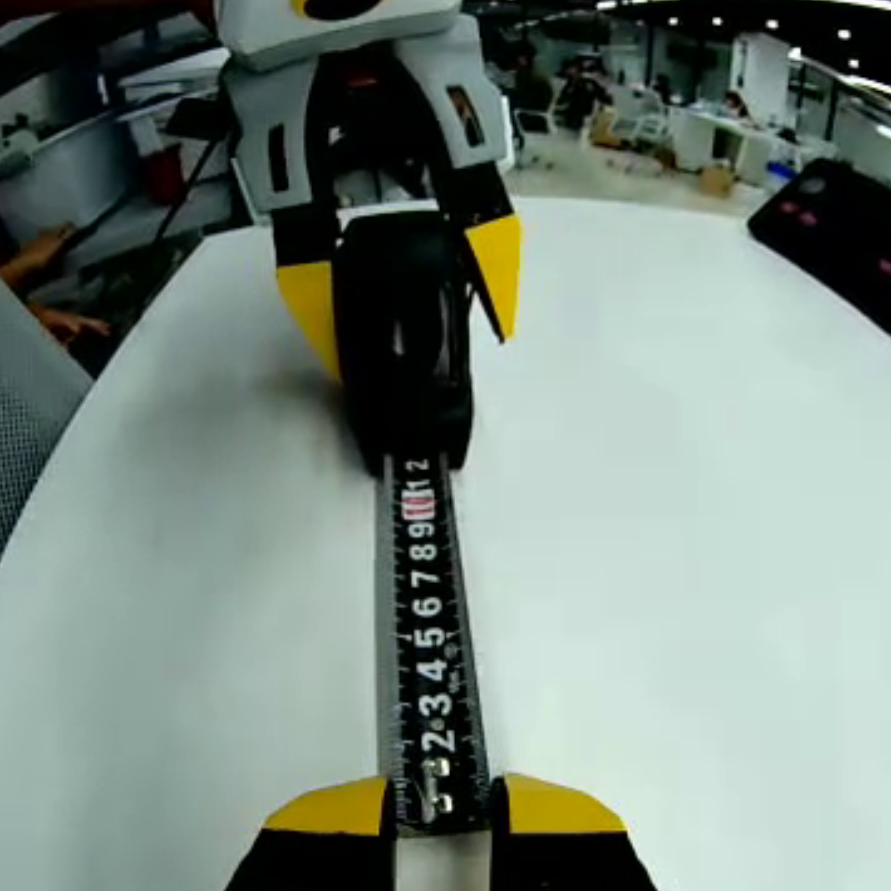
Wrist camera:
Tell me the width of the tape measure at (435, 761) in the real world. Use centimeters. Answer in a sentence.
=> The true width of the tape measure at (435, 761) is 2.5 cm.
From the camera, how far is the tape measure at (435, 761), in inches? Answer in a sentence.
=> Along the camera's viewing axis, the tape measure at (435, 761) is 4.7 in out.
